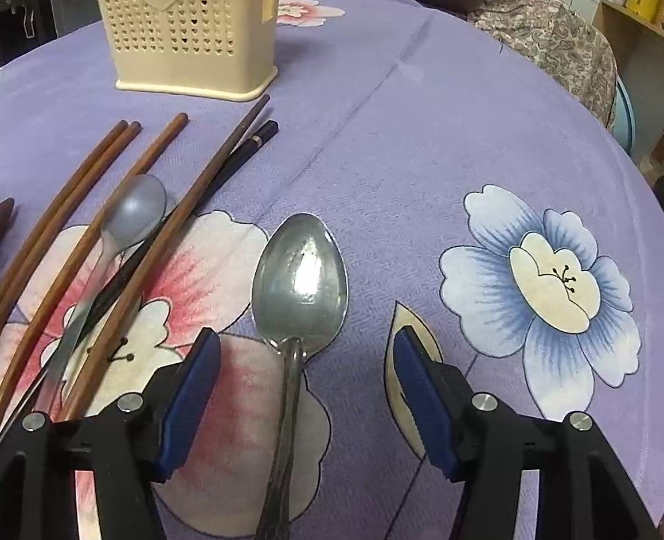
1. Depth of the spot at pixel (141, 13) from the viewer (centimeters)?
17.0
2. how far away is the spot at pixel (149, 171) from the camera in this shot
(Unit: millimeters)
175
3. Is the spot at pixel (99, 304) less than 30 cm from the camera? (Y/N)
Y
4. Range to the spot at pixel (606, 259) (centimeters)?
17.9
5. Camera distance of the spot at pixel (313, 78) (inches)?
9.9
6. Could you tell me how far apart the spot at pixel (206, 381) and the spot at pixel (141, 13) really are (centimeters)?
24.1
